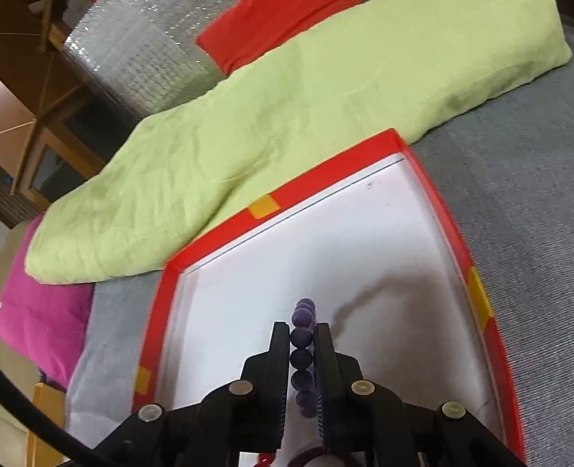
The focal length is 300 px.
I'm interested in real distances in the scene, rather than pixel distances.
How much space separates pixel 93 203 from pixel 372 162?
0.45m

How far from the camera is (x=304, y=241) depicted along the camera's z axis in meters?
0.23

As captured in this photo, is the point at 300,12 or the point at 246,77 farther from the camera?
the point at 300,12

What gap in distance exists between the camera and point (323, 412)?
69 mm

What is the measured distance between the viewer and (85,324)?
46.6 centimetres

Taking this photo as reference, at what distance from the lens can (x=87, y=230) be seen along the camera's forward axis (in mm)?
371

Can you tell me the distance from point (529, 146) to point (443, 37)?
11.2 cm

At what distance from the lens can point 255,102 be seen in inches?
11.45

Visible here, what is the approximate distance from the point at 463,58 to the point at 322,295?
0.22m

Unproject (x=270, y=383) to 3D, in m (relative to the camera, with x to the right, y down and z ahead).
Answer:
(-0.005, 0.044, 0.078)

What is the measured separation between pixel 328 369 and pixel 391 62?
0.24m

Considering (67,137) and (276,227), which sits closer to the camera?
(276,227)

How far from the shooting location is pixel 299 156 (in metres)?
0.26

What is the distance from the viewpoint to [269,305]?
0.21m

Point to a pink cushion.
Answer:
[43, 314]

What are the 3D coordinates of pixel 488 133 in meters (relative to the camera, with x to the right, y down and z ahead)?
(0.156, -0.081, 0.181)

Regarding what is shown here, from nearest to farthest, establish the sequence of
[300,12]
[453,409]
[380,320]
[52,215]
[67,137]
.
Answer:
[453,409], [380,320], [52,215], [300,12], [67,137]

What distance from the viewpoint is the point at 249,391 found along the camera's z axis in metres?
0.07
